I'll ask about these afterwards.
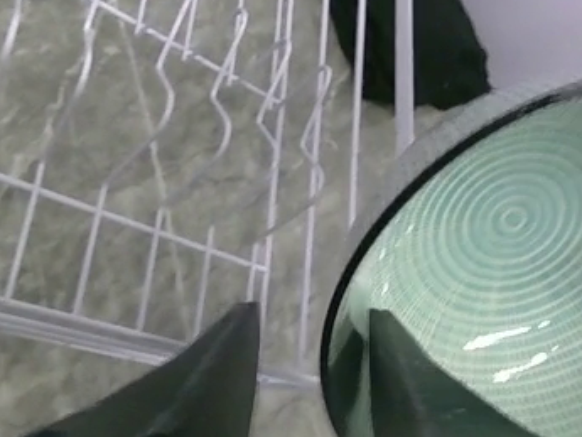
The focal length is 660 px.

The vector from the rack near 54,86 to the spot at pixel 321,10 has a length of 0.246 m.
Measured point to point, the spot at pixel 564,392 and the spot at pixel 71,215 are 0.247 m apart.
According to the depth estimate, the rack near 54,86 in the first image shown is 0.343 m from the camera.
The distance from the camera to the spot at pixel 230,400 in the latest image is 0.105 m.
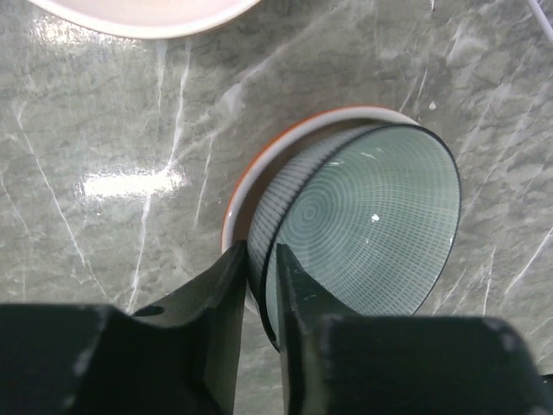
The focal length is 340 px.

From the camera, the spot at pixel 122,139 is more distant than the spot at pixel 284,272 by 0.081 m.
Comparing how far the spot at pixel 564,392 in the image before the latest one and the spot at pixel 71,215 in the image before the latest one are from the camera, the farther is the spot at pixel 71,215 in the image before the latest one.
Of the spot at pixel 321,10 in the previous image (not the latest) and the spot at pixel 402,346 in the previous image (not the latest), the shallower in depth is the spot at pixel 402,346 in the previous image (not the latest).
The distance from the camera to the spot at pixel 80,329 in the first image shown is 0.317 m.
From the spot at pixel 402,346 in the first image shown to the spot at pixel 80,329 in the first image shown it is 0.238 m.
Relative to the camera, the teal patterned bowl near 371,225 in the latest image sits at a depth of 0.187 m.
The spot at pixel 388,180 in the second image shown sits 0.173 m from the camera.
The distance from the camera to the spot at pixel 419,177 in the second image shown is 0.167 m.
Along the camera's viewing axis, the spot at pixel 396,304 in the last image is 0.178 m out.
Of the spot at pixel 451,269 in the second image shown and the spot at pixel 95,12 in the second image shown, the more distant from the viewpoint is the spot at pixel 451,269 in the second image shown.
